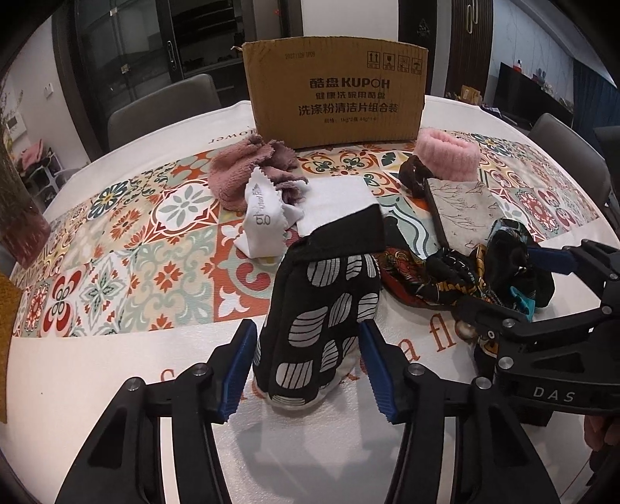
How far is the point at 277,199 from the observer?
0.490ft

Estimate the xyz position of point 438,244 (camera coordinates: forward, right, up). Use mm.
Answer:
(182, 113, 17)

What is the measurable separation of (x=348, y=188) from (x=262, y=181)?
100 millimetres

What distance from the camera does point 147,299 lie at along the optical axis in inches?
6.53

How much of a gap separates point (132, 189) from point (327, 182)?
11.82 inches

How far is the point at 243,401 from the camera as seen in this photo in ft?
0.40

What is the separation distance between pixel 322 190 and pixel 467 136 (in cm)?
37.2

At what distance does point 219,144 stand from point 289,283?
0.35 meters

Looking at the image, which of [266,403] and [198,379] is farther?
[266,403]

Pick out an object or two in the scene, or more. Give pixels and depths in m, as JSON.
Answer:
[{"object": "table", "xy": [116, 368], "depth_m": 0.128}]

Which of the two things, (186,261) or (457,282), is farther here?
(186,261)

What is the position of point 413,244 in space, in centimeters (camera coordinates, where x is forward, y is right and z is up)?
(18.3, 8.8, 1.6)

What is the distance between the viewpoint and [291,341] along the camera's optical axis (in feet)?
0.28

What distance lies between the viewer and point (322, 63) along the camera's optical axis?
19.5cm

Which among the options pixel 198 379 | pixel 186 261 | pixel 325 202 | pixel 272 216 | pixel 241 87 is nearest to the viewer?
pixel 198 379

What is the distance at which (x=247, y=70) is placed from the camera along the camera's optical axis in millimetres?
190

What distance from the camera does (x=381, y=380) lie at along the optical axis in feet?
0.26

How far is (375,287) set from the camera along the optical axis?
0.13 meters
